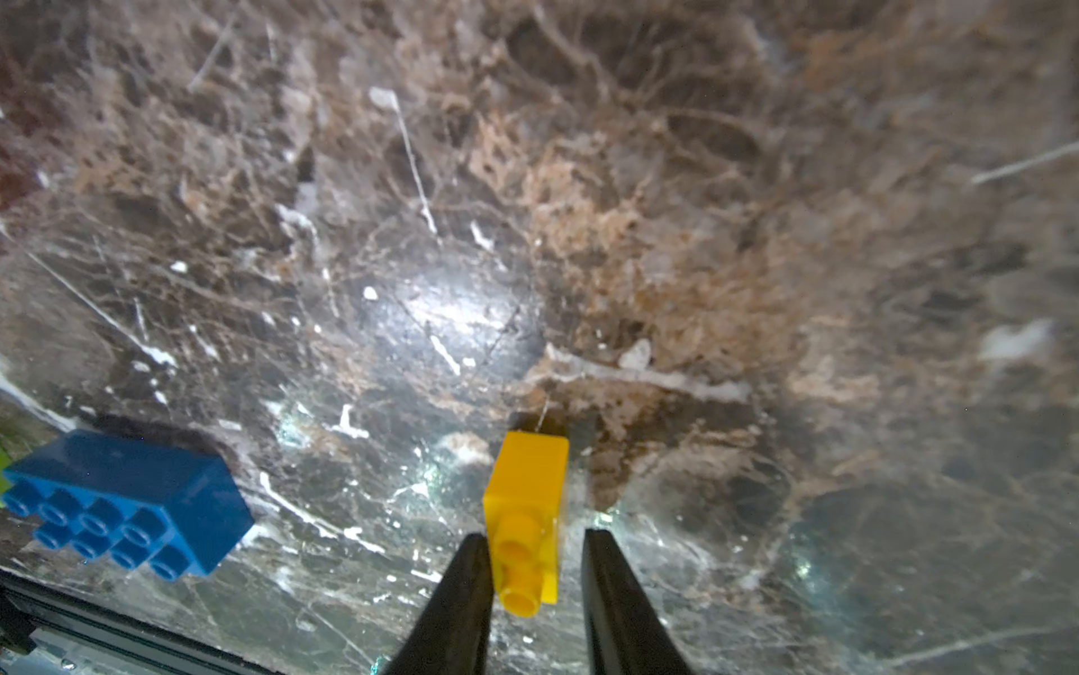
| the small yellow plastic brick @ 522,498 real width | 15 mm |
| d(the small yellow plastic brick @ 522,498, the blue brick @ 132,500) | 123 mm |
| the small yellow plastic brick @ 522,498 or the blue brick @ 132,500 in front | the small yellow plastic brick |
